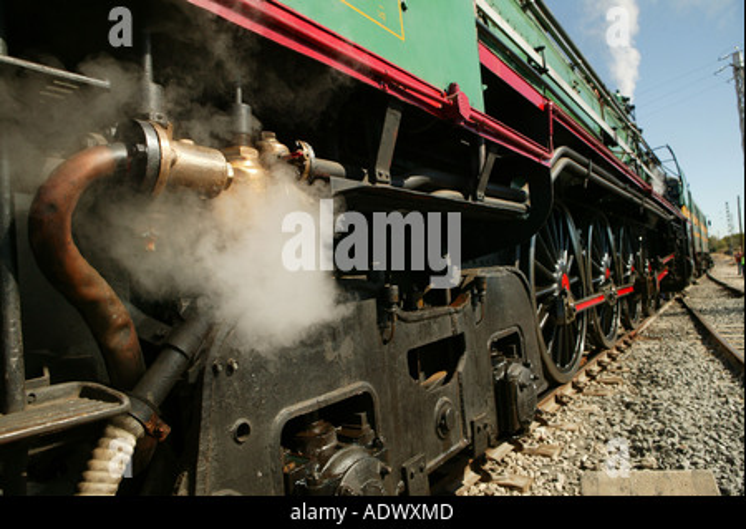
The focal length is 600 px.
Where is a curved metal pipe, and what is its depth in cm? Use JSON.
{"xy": [78, 267], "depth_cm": 136.6}
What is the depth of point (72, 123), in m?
1.55
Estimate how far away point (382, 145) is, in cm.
215.4
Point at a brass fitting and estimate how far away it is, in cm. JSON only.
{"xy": [189, 166], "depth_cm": 152.7}
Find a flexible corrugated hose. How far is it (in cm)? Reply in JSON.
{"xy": [111, 458], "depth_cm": 136.0}
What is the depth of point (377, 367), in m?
2.18
